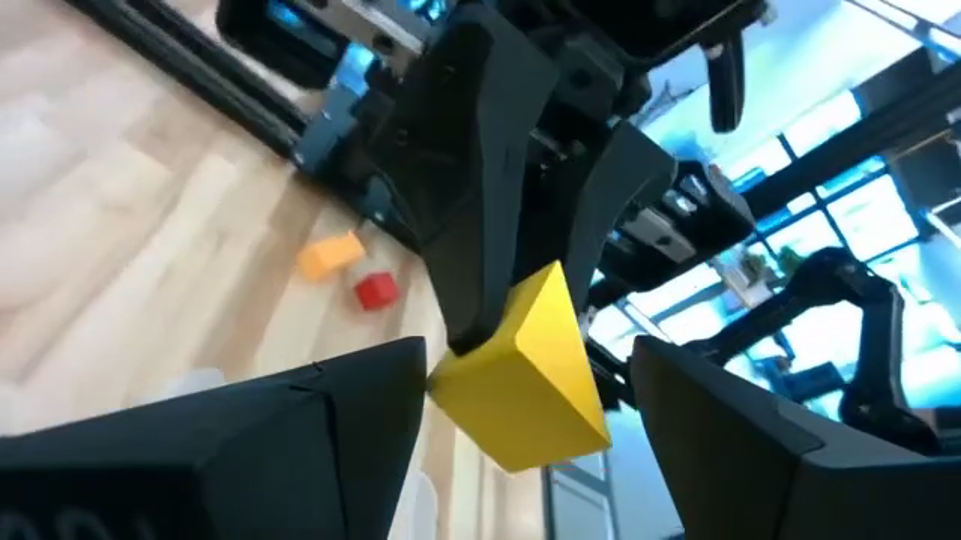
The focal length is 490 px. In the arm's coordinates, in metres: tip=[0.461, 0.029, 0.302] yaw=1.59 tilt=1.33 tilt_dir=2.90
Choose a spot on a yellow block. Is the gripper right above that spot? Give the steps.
Yellow block: pixel (515, 390)
Going straight down, the gripper lands: below the picture
Gap right in the picture ≈ -0.009 m
Gap up in the picture ≈ -0.015 m, ignoring height (the point only appears above the landing spot because of the viewpoint)
Picture right, in the arm's axes = (cos(yaw), sin(yaw)) = (cos(1.59), sin(1.59)) = (-0.019, 1.000)
Picture up, in the arm's axes = (-sin(yaw), cos(yaw)) = (-1.000, -0.019)
Move = gap right × picture right + gap up × picture up = -0.009 × (-0.019, 1.000) + (-0.015) × (-1.000, -0.019) = (0.015, -0.009) m
New position = tip + move = (0.461, 0.029) + (0.015, -0.009) = (0.476, 0.020) m
Length of the move = √(0.015² + (-0.009)²) = 0.017 m
Lined up (within 0.02 m)? 0.017 < 0.02, so yes
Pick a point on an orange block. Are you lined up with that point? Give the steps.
Orange block: pixel (335, 252)
Going straight down, the gripper lands: below the picture
Gap right in the picture ≈ 0.036 m
Gap up in the picture ≈ 0.310 m
Picture right, in the arm's axes = (cos(yaw), sin(yaw)) = (cos(1.59), sin(1.59)) = (-0.019, 1.000)
Picture up, in the arm's axes = (-sin(yaw), cos(yaw)) = (-1.000, -0.019)
Move = gap right × picture right + gap up × picture up = 0.036 × (-0.019, 1.000) + 0.310 × (-1.000, -0.019) = (-0.311, 0.030) m
New position = tip + move = (0.461, 0.029) + (-0.311, 0.030) = (0.150, 0.059) m
Length of the move = √((-0.311)² + 0.030²) = 0.312 m
Lined up (within 0.02 m)? 0.312 ≥ 0.02, so no
